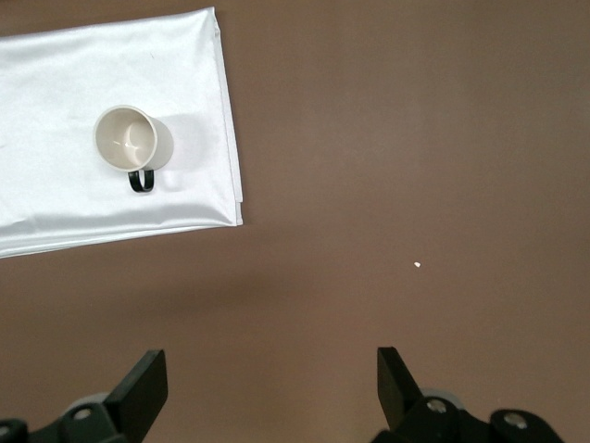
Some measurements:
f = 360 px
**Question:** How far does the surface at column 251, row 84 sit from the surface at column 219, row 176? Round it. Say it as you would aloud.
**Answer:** sixteen centimetres

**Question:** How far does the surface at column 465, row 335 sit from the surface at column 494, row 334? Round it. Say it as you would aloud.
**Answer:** five centimetres

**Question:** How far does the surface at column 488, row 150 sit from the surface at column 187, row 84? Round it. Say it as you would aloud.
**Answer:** fifty-one centimetres

